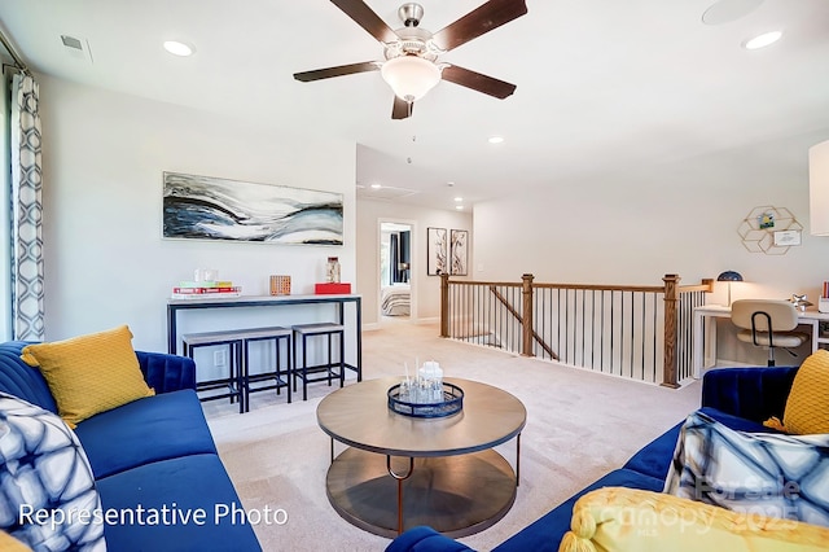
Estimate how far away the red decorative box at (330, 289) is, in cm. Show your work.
Edges: (314, 288), (351, 288)
Real span ≈ 37.1 cm
Span in the image = 351 − 314 = 37 px
Focal length ≈ 380 px
Depth = focal length × real span ÷ span in the image = 380 × 37.1 ÷ 37 = 381.0 cm
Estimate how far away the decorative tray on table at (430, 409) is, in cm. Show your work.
Edges: (387, 402), (463, 399)
Real span ≈ 37.7 cm
Span in the image = √((463 − 387)² + (402 − 399)²) = 76 px
Depth = focal length × real span ÷ span in the image = 380 × 37.7 ÷ 76 = 188.5 cm
